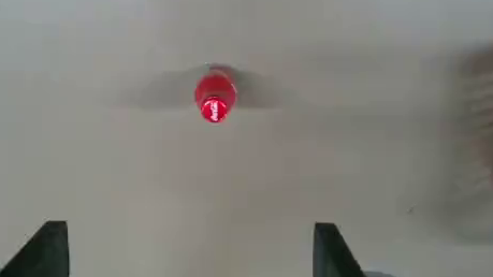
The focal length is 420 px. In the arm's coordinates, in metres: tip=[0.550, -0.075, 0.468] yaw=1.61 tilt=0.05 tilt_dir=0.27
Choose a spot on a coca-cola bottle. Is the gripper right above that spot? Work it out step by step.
Coca-cola bottle: pixel (214, 96)
Spot straight below the gripper: (210, 83)
Gap right in the picture ≈ 0.005 m
Gap up in the picture ≈ -0.007 m
Picture right, in the arm's axes = (cos(yaw), sin(yaw)) = (cos(1.61), sin(1.61)) = (-0.039, 0.999)
Picture up, in the arm's axes = (-sin(yaw), cos(yaw)) = (-0.999, -0.039)
Move = gap right × picture right + gap up × picture up = 0.005 × (-0.039, 0.999) + (-0.007) × (-0.999, -0.039) = (0.007, 0.005) m
Target = tip + move = (0.550, -0.075) + (0.007, 0.005) = (0.557, -0.070) m
Distance to move = √(0.007² + 0.005²) = 0.009 m
Lined up (within 0.02 m)? 0.009 < 0.02, so yes
